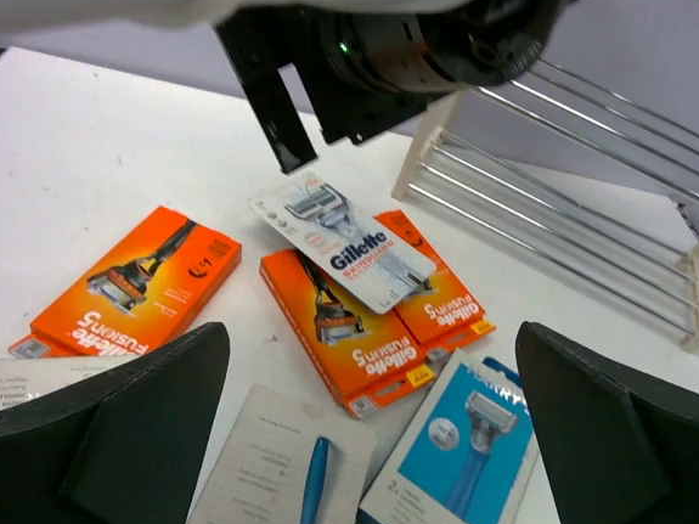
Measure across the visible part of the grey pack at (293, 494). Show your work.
Real size: about 11.2 cm
Edge pixels: (212, 469), (355, 514)
Apparent size = sqrt((355 - 212)^2 + (514 - 469)^2) = 150 px
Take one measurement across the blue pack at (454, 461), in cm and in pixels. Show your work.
Real size: about 11.1 cm
Edge pixels: (405, 431), (520, 503)
Apparent size = sqrt((520 - 405)^2 + (503 - 431)^2) = 136 px
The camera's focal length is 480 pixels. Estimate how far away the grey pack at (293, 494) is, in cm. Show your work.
Depth = focal length * real size / apparent size = 480 * 11.2 / 150 = 35.8 cm
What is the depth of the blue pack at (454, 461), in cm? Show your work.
Depth = focal length * real size / apparent size = 480 * 11.1 / 136 = 39.2 cm
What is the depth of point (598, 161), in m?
0.83
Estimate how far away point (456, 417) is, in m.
0.43
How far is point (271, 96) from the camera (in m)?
0.24
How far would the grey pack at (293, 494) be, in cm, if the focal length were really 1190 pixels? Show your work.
Depth = focal length * real size / apparent size = 1190 * 11.2 / 150 = 88.9 cm
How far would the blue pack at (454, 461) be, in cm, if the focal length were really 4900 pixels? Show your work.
Depth = focal length * real size / apparent size = 4900 * 11.1 / 136 = 399.9 cm
